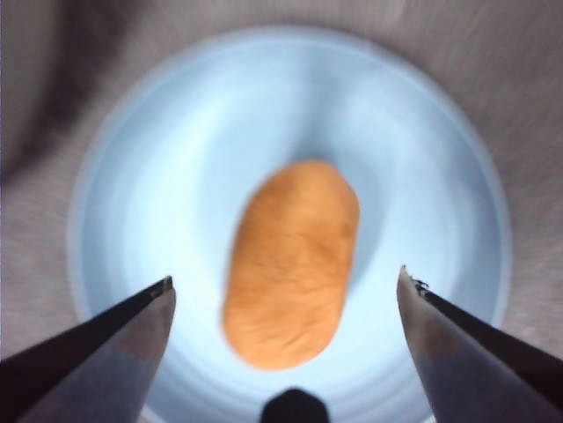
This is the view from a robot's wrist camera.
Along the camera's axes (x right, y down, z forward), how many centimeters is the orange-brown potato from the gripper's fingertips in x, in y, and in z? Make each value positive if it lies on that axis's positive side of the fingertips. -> (0.2, -0.6, 1.5)
